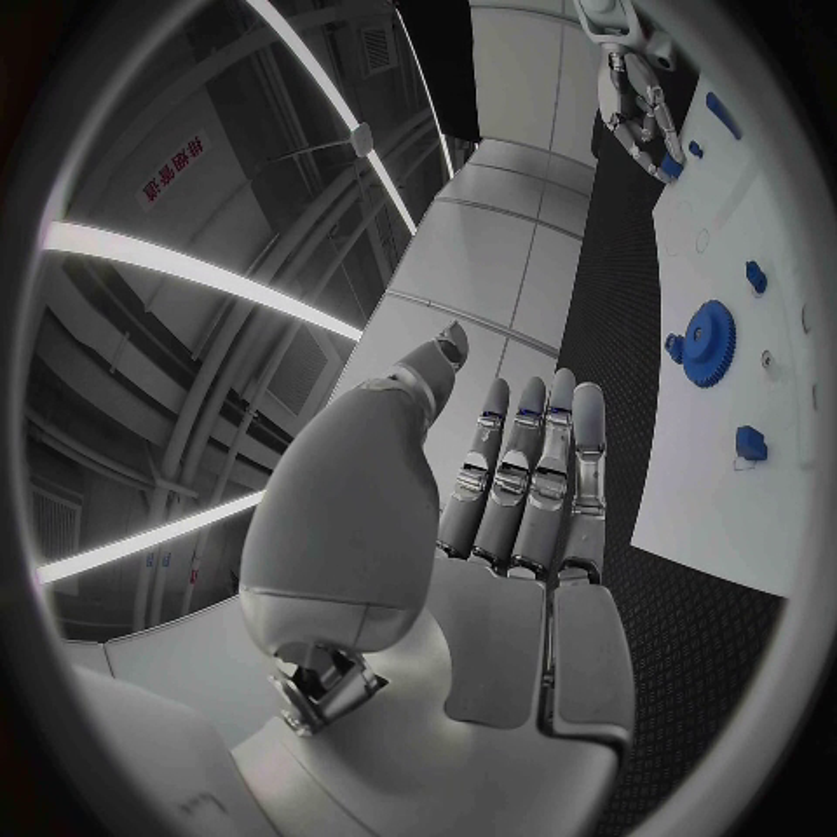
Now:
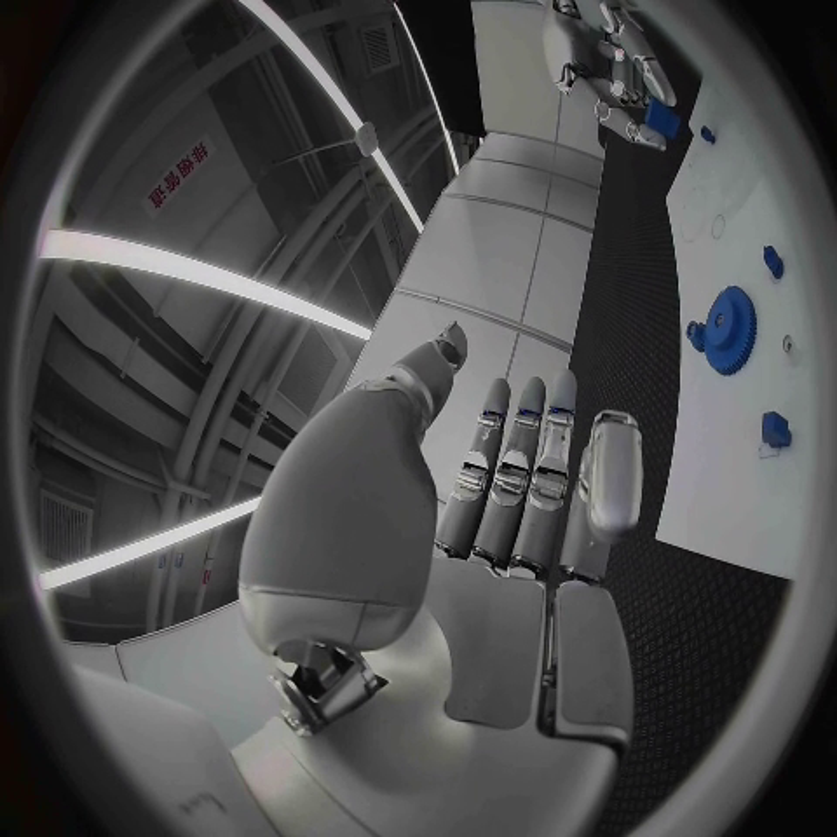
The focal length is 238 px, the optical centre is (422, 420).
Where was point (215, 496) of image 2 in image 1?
[203, 494]
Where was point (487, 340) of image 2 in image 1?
[478, 345]
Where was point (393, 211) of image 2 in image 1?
[386, 213]
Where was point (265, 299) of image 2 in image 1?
[257, 297]
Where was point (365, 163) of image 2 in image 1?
[359, 163]
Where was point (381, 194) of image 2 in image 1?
[375, 195]
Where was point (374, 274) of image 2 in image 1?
[366, 275]
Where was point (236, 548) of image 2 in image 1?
[224, 548]
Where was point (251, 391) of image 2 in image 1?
[241, 389]
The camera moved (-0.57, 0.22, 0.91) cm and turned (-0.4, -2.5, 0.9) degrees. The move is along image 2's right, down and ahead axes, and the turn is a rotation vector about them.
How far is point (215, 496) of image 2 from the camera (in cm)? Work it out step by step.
Match in image 1: (203, 494)
Lens distortion: too large to triangulate
Depth by eye ~ 188.1 cm
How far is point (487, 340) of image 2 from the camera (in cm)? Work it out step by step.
Match in image 1: (478, 345)
Lens distortion: too large to triangulate
Depth by eye ~ 118.4 cm
